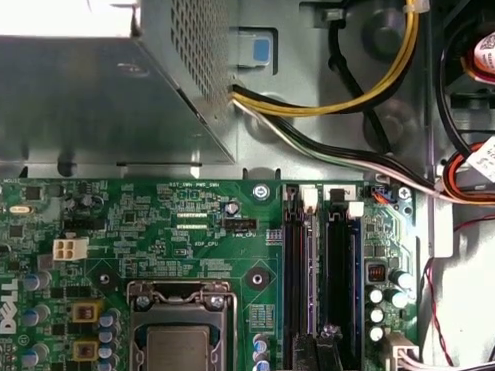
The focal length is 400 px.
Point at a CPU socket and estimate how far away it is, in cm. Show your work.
Location: (184, 347)
Edges: (129, 349), (237, 347)
Size in pixels = √((237 − 129)² + (349 − 347)²) = 108 px
True size ≈ 5.1 cm
Depth = focal length × true size / size in pixels = 400 × 5.1 / 108 = 18.9 cm
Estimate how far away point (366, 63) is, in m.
0.216
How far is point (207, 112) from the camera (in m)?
0.123
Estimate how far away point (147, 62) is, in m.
0.069
